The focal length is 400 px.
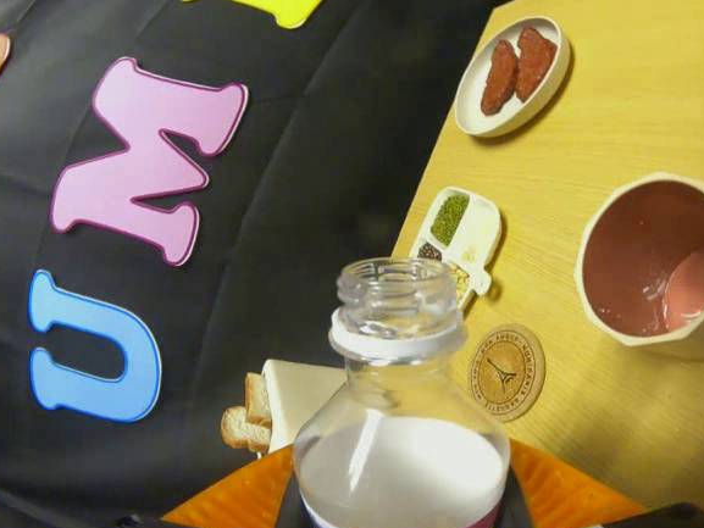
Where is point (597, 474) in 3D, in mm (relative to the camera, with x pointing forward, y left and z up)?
(206, -168, -173)

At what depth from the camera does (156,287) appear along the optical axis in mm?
631

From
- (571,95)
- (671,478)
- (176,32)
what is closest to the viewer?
(671,478)

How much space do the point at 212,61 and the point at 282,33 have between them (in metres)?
0.137

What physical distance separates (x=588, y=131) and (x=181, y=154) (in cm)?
59.1

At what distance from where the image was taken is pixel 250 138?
627mm

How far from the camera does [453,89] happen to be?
2.280 ft

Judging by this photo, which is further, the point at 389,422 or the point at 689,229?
the point at 689,229

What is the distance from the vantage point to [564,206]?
33.5 centimetres

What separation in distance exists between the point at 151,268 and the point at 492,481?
664 mm

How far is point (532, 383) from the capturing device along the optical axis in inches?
11.74

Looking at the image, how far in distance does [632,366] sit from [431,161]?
521 millimetres

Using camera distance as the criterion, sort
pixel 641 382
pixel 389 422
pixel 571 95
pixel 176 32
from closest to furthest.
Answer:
pixel 389 422 → pixel 641 382 → pixel 571 95 → pixel 176 32

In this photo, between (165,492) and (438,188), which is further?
(165,492)

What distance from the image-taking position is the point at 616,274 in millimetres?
174

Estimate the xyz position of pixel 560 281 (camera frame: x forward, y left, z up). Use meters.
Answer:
(0.314, -0.181, -0.016)

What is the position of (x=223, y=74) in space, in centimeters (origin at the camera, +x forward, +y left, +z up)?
(59.6, 23.3, 37.3)

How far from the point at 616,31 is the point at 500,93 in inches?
7.56

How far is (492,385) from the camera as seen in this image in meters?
0.345

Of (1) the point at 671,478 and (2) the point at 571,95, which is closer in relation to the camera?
(1) the point at 671,478

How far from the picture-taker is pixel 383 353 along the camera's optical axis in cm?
8.6

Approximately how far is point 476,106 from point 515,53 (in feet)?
0.400

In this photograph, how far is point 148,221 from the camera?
0.611m
